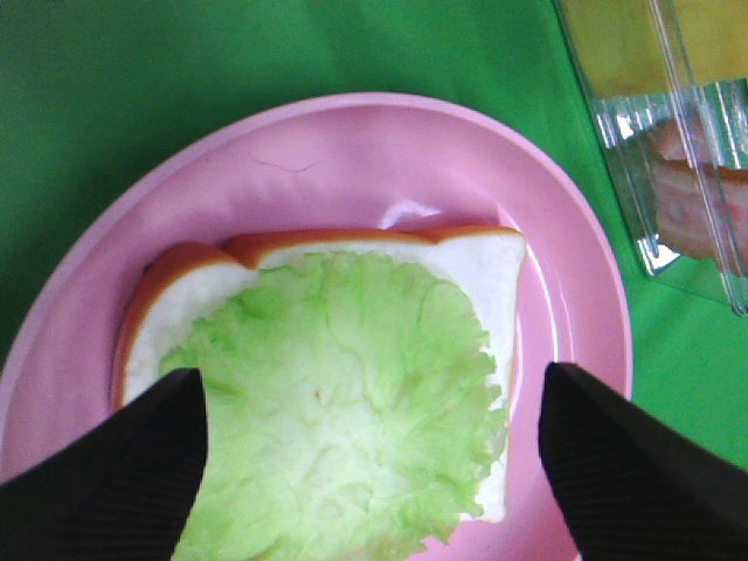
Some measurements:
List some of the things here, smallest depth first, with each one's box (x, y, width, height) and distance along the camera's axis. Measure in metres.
1. white bread slice: [113, 226, 412, 296]; 0.154 m
2. green lettuce leaf: [161, 252, 344, 309]; 0.173 m
3. pink plate: [0, 94, 632, 467]; 0.182 m
4. clear plastic container: [556, 0, 192, 317]; 0.203 m

